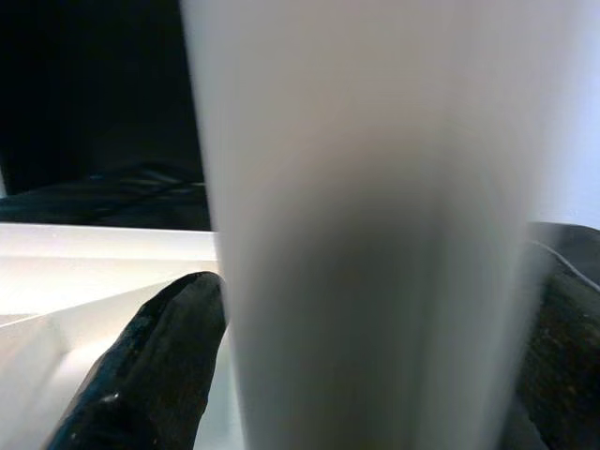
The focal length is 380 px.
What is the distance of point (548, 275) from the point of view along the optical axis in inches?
2.97

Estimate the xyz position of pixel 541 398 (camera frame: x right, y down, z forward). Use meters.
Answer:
(0.044, 0.033, 0.069)

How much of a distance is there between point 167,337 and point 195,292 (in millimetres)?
11

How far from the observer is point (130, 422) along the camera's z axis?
59 mm

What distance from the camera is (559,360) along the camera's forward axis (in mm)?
68

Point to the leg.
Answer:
(375,235)

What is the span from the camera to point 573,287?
70mm

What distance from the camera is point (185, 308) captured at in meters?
0.071

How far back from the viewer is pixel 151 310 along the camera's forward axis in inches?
2.76

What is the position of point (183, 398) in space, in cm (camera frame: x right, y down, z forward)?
(-2.1, 3.3, 6.9)

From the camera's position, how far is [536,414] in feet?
0.232

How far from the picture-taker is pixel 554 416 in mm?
67
